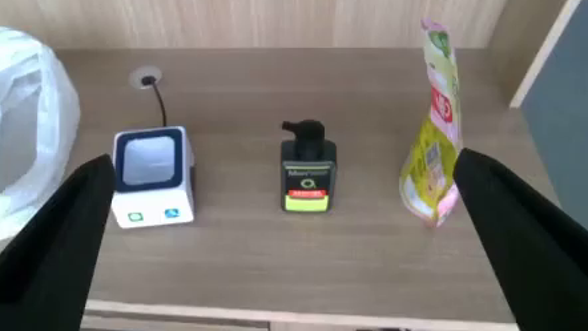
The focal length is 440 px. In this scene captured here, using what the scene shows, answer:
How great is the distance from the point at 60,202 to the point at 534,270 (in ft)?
0.329

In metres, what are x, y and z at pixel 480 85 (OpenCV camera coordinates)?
(0.294, -0.126, 0.728)

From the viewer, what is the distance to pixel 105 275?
487 mm

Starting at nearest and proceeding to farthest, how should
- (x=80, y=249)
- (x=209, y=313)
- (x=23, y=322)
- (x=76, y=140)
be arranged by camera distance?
(x=23, y=322), (x=80, y=249), (x=209, y=313), (x=76, y=140)

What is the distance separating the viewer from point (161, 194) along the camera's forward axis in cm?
49.3

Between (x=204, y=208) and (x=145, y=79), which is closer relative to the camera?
(x=204, y=208)

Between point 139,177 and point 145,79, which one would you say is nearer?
point 139,177

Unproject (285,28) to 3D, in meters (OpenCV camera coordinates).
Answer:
(-0.017, -0.230, 0.743)

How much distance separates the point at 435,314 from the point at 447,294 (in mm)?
29

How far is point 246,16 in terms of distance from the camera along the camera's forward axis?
0.723 meters

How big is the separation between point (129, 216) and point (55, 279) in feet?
1.503

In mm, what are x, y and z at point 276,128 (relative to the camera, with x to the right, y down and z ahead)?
(-28, -55, 650)

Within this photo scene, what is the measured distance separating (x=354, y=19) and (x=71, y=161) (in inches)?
19.67

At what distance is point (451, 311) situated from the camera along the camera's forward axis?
480 mm

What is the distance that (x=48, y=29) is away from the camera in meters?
0.733

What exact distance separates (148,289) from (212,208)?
0.428 ft

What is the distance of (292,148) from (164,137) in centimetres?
17.1

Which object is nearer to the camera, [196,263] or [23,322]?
[23,322]

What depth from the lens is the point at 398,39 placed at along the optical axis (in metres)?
0.767

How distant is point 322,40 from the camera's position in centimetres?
76.4

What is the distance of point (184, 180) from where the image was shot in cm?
49.7

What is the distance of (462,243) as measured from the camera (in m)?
0.536

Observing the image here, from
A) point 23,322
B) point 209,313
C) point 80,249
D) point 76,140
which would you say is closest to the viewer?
point 23,322
